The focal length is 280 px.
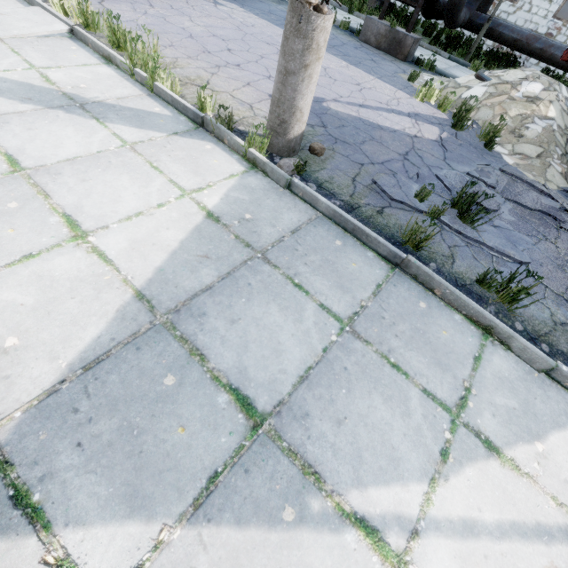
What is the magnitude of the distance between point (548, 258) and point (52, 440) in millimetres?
5230

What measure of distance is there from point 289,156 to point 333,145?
92 centimetres

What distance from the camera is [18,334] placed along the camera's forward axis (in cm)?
174

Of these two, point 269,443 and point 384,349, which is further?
point 384,349

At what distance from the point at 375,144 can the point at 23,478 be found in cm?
531

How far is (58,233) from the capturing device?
2.23 m

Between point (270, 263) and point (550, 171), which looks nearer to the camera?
point (270, 263)

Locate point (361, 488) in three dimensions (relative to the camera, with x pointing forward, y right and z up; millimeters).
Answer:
(1653, 452, -1191)

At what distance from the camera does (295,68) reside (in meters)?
2.96

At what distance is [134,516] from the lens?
53.9 inches

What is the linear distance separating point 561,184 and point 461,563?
6.50m

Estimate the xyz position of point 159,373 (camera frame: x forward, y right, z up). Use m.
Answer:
(1.78, -0.78, -0.56)

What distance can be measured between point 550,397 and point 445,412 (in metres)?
1.08

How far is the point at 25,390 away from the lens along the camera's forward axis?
157 cm

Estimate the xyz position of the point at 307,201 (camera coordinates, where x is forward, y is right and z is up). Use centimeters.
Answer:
(319, 26, 92)

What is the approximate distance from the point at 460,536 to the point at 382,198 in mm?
3260

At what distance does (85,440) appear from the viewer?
1501 millimetres

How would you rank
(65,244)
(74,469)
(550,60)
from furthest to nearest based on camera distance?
(550,60) > (65,244) > (74,469)

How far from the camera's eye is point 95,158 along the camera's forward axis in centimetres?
286

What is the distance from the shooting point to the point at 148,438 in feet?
5.14

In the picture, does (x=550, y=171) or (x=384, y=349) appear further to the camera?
(x=550, y=171)

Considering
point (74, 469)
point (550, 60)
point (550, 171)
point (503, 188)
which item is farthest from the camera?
point (550, 60)

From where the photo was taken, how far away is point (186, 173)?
3047 millimetres
